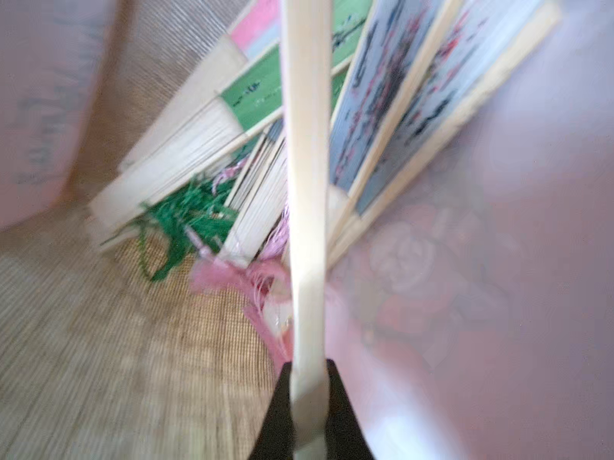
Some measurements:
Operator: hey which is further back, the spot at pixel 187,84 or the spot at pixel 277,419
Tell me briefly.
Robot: The spot at pixel 187,84, by depth.
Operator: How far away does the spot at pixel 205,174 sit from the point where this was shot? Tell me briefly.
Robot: 0.161 meters.
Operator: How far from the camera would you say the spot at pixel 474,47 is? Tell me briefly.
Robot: Its depth is about 0.107 meters.
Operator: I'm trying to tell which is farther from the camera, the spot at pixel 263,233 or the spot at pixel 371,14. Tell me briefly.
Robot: Farther: the spot at pixel 263,233
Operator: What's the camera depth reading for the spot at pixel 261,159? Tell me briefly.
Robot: It's roughly 0.161 meters from the lens.
